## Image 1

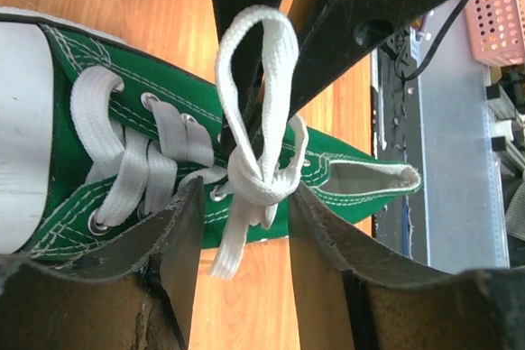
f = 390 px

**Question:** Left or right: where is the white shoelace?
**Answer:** left

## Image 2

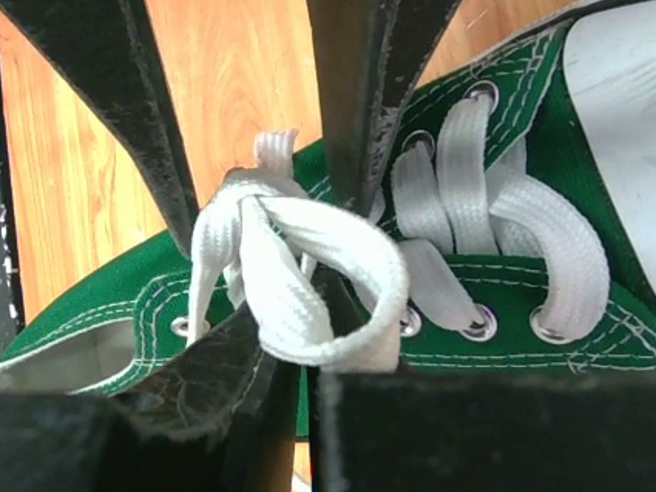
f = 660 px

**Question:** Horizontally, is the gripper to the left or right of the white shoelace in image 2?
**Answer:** left

